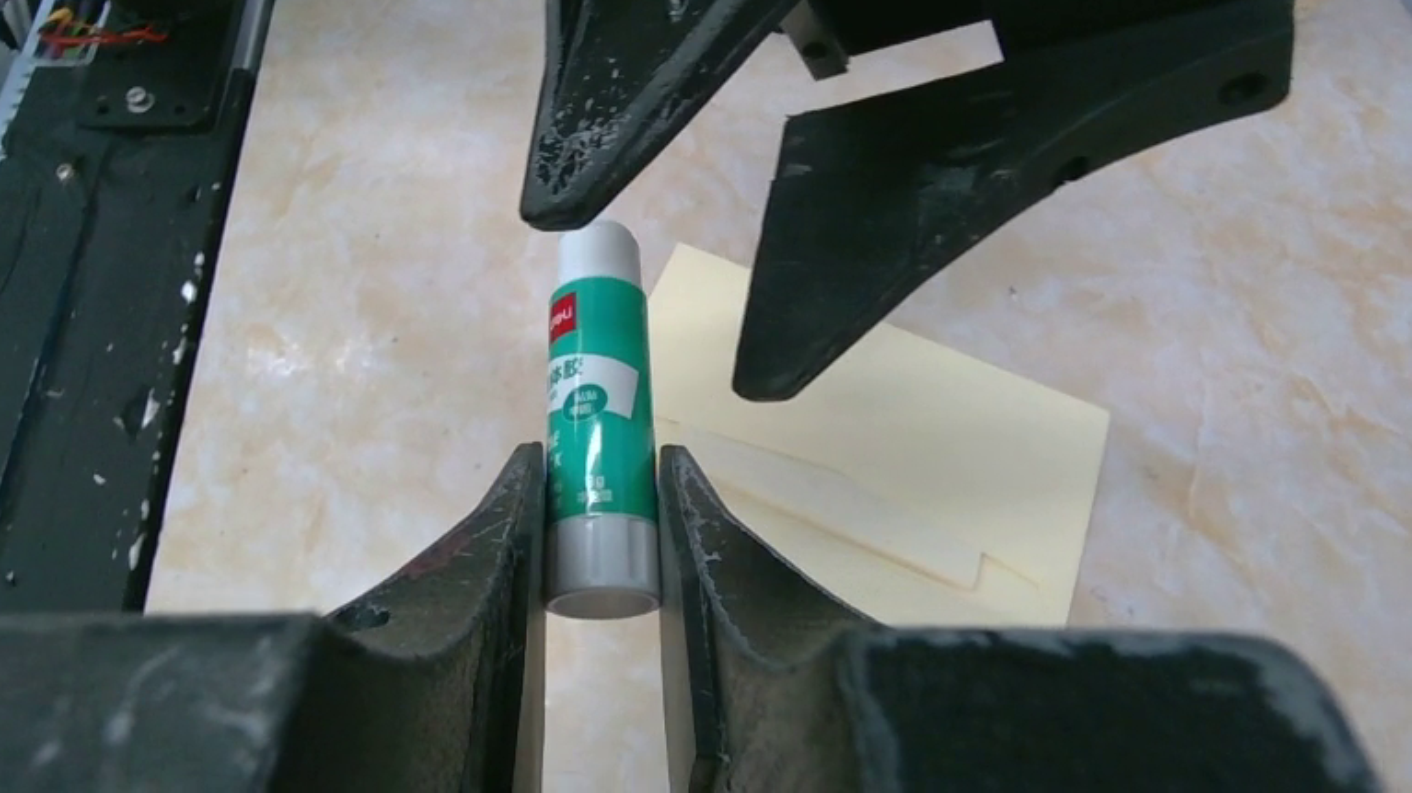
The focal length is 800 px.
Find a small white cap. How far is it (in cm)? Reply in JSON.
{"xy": [601, 254], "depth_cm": 15.5}
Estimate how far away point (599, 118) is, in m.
0.115
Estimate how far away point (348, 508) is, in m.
0.342
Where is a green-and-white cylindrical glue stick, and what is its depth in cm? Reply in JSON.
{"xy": [601, 543], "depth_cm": 12.4}
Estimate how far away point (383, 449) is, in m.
0.354
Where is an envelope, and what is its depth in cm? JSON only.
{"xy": [910, 479], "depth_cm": 35.3}
